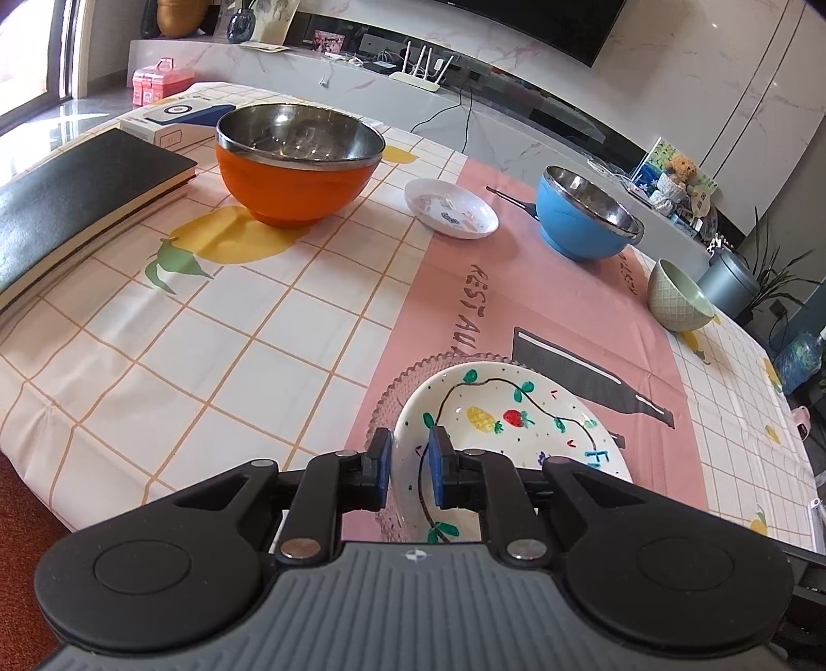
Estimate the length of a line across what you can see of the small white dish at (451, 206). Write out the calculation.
Actual span ≈ 9.3 cm
Edges: (404, 189), (496, 230)
Apparent span = sqrt((496 - 404)^2 + (230 - 189)^2) = 101 px
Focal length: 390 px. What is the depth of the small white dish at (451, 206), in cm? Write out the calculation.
Depth = focal length * actual span / apparent span = 390 * 9.3 / 101 = 35.9 cm
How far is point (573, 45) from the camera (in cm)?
103.4
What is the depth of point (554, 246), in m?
0.39
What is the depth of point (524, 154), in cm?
128.5
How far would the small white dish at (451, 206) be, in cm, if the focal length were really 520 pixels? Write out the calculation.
Depth = focal length * actual span / apparent span = 520 * 9.3 / 101 = 47.9 cm
